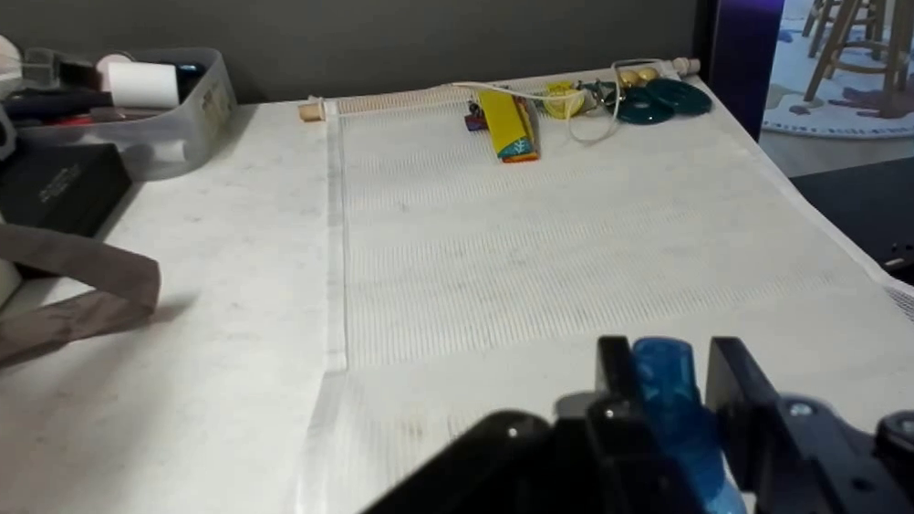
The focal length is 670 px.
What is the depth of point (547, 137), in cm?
51.3
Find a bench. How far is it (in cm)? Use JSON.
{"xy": [231, 252], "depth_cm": 39.8}
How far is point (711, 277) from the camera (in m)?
0.37
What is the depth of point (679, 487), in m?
0.10
